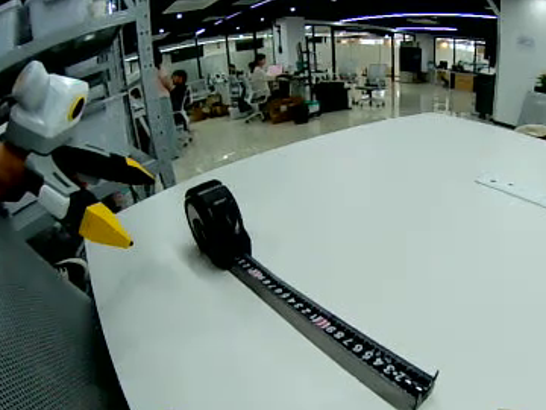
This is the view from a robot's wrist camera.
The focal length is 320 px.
Which one is farther, camera-wise: the spot at (511,70) or the blade at (326,328)?
The spot at (511,70)
closest to cam between the spot at (369,204) and the spot at (270,280)?
The spot at (270,280)
How far away does the spot at (299,79) sit from the point where this was shot in inches?
194.7 inches
I want to know how far the spot at (393,354) is from the camera. [inches]
7.7 inches
Say how far the blade at (326,328) is from the spot at (511,70). [inches]
215.4 inches
The spot at (360,208) is how far from the camera in inches?
16.9 inches
